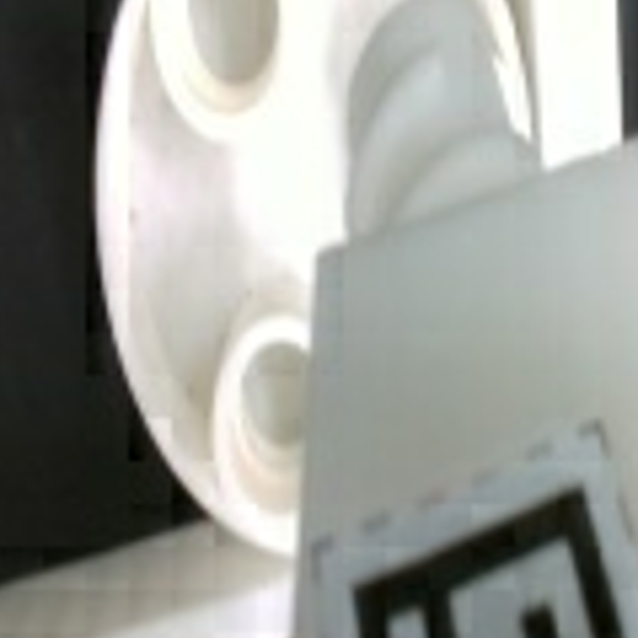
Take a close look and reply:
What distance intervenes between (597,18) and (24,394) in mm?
156

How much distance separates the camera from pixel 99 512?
23.9 centimetres

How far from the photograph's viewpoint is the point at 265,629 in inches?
8.45

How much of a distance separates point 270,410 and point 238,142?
40mm

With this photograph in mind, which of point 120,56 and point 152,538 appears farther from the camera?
point 152,538

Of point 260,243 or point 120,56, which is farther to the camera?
point 260,243

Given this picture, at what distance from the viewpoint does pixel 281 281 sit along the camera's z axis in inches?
8.72

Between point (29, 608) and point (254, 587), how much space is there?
0.194 feet

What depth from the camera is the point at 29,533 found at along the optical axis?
0.786 ft

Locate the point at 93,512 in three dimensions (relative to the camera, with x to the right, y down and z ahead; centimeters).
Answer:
(-5.9, 2.9, 23.9)

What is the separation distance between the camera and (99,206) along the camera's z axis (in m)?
0.200

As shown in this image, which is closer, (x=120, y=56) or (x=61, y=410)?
(x=120, y=56)

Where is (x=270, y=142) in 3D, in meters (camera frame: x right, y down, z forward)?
(-0.012, -0.025, 0.218)

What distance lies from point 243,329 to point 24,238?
6.1cm

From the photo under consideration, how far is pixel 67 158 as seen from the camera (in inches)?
8.87

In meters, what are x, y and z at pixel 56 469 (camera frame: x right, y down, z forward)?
(-0.069, 0.022, 0.237)

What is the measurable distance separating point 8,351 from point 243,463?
0.066 m

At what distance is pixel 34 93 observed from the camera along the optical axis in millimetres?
223

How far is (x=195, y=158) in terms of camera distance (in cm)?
21.8

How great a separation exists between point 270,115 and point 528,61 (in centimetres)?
6.3

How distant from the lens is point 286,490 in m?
0.218
